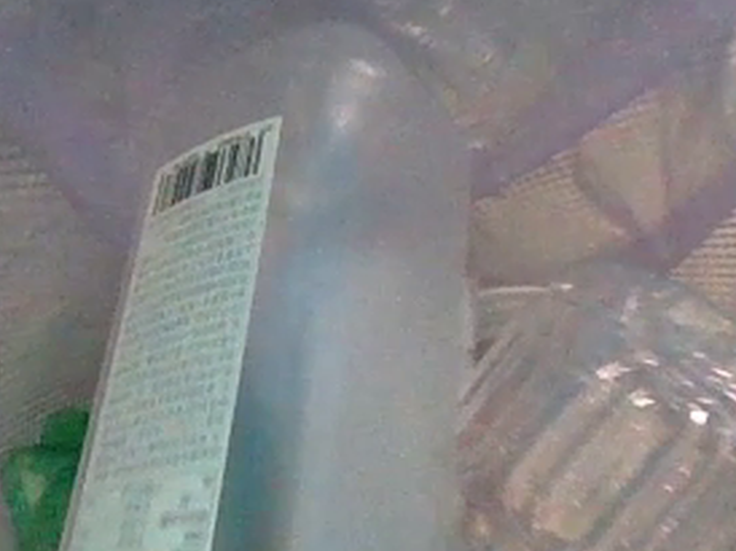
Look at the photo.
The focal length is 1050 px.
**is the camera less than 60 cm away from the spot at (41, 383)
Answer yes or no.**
yes

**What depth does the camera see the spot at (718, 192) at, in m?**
Around 0.255 m.

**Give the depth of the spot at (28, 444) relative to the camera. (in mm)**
That's 267 mm.

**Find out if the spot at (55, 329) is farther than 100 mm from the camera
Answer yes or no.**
yes

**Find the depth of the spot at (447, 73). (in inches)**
About 9.9 in from the camera.

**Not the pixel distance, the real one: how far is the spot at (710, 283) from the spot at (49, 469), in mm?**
Around 177 mm.

